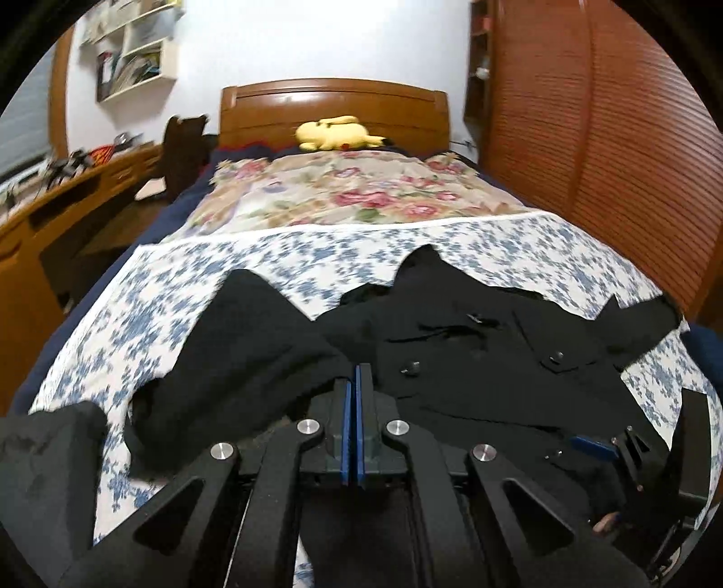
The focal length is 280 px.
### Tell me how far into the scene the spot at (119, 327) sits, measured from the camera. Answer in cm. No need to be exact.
32 cm

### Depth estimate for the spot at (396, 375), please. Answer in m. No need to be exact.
0.29 m

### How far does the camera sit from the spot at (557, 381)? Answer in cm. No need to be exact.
28 cm

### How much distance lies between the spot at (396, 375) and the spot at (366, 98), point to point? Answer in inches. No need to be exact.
65 in

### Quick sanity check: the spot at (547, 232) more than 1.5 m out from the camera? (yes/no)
No

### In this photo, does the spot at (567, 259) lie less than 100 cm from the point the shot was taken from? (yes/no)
Yes

